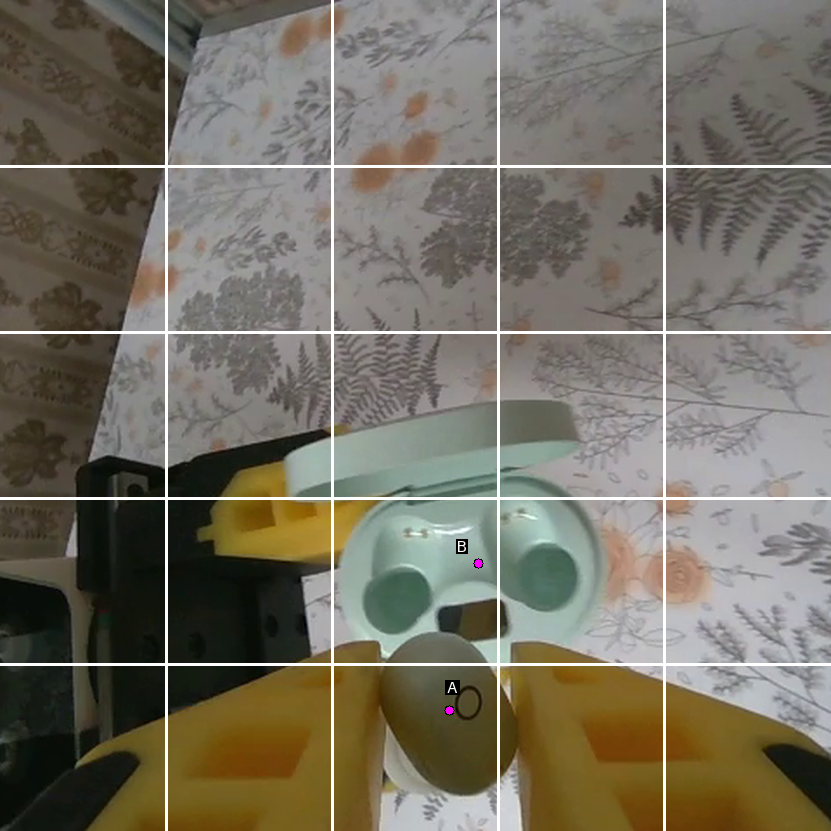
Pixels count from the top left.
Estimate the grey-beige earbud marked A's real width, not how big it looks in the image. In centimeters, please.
1.4 cm.
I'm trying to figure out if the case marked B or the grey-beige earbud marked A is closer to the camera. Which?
The grey-beige earbud.
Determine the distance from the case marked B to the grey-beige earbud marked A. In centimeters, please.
6.3 cm.
